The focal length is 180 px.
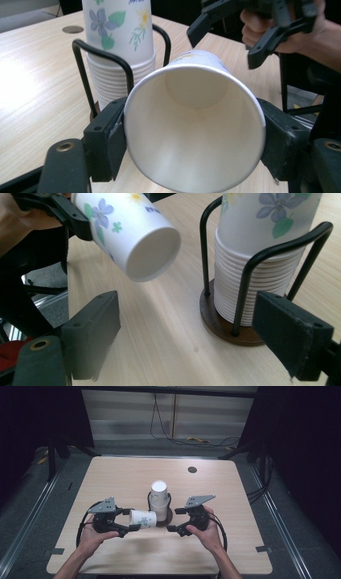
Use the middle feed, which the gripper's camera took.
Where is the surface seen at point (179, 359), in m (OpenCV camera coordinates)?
(0.011, 0.081, 0.203)

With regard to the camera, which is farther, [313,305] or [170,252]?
[313,305]

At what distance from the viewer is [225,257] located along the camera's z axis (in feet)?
0.483

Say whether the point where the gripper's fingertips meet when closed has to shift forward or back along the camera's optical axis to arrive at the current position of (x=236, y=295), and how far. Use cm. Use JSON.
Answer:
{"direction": "forward", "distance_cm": 5.3}

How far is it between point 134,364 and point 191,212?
0.349 m

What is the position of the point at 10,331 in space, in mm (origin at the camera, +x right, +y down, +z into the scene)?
(-1080, 288, 1177)

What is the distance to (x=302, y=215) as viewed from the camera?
0.107 meters

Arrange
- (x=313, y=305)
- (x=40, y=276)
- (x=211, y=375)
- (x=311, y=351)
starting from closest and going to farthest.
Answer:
(x=311, y=351), (x=211, y=375), (x=313, y=305), (x=40, y=276)

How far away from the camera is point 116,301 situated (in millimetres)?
91

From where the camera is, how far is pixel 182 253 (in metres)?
0.320

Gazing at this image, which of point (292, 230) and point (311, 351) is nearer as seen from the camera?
point (311, 351)

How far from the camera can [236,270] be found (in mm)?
145

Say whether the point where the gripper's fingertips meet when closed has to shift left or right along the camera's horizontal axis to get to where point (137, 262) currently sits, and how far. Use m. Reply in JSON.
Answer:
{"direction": "left", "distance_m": 0.034}

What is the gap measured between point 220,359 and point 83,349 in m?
0.167

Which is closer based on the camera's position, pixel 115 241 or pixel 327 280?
pixel 115 241

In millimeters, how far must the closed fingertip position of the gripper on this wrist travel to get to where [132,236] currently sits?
57

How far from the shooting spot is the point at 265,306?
85 mm

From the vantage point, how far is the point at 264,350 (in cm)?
19.0

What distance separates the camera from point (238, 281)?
15.2 cm

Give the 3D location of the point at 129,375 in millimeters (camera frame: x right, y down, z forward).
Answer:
(-47, 100, 202)

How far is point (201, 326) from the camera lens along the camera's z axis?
223 millimetres

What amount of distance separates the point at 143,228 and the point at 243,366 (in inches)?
6.67

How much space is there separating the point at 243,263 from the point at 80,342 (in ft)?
0.399

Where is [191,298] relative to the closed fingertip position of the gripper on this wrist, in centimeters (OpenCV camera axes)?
(2.2, 0.7, 14.0)

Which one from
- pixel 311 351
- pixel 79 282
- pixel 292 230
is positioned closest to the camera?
pixel 311 351

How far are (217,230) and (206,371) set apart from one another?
0.145m

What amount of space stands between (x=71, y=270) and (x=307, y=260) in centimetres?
38.4
